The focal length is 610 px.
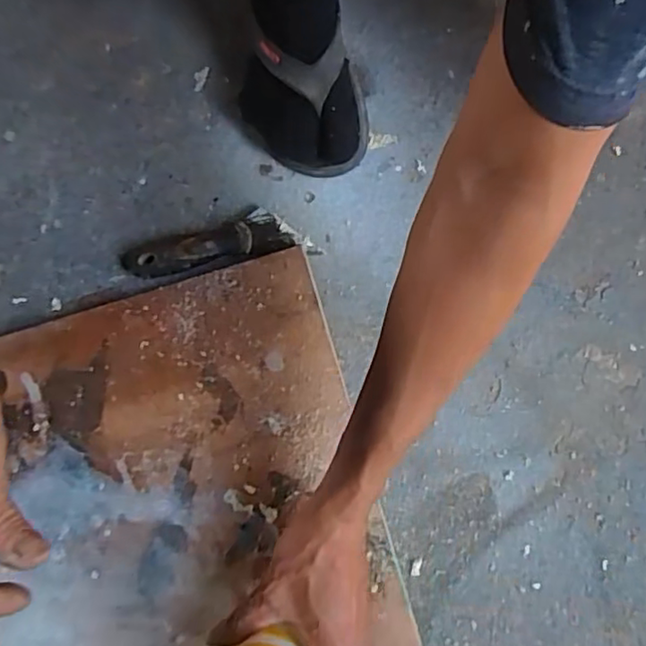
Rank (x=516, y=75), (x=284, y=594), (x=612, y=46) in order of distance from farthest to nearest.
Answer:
(x=284, y=594) → (x=516, y=75) → (x=612, y=46)

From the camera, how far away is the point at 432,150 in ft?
1.857

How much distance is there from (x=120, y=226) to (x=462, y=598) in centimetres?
45.1

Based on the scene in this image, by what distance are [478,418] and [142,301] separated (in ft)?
1.041

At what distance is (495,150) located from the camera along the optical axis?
0.892ft

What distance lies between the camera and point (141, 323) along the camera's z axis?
55.6 cm

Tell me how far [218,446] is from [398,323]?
251mm

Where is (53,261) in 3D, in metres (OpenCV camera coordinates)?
(-0.247, -0.061, 0.589)

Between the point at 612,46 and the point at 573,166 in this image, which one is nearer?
the point at 612,46

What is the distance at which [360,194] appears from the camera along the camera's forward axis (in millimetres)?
568

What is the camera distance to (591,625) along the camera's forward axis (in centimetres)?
52.4

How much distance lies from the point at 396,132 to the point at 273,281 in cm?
19.1

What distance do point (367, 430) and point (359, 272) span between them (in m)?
0.216

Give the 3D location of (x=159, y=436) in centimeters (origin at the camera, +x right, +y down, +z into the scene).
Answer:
(-13.6, 9.3, 54.5)

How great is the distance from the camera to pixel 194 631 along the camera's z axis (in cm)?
53.1

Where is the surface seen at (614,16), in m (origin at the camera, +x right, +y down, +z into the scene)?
(0.103, -0.108, 0.194)

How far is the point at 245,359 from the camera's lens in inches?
21.34

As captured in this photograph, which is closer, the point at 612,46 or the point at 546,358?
the point at 612,46

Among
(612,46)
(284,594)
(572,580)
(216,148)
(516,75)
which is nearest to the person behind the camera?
(612,46)

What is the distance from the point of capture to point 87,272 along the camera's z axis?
58.6 centimetres

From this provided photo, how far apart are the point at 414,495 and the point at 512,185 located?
343 mm

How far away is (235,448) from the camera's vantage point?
1.769ft
